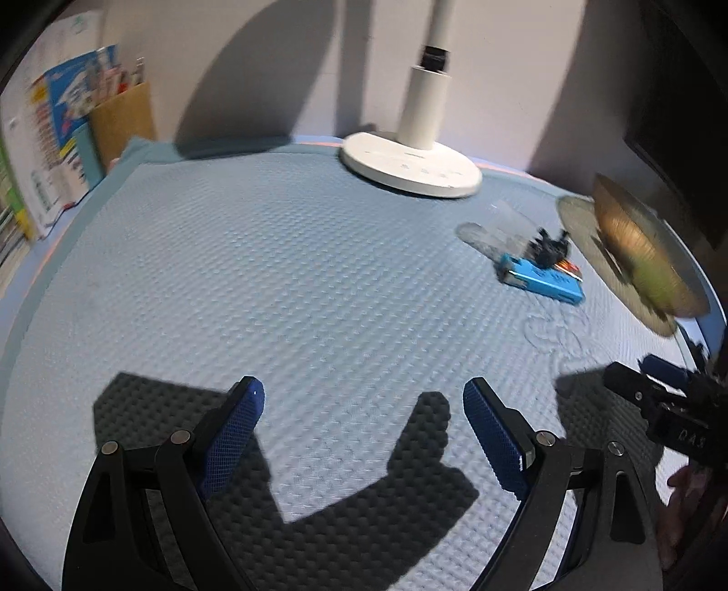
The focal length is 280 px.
What's the range from the camera to the wall near (386, 83)?
Answer: approx. 28.4 centimeters
Estimate how far from the lens point (427, 370) is.
Answer: approx. 13.9 centimeters
How far is point (388, 307) from where the picture was taken?
Answer: approx. 16.1 centimeters
Point (418, 177) — depth?
Answer: approx. 23.6 centimeters
point (276, 162) further from lens than point (255, 504)
(yes/no)
Answer: yes
Point (383, 371) is less than 8.5 centimeters from camera, true? (yes/no)
Answer: no
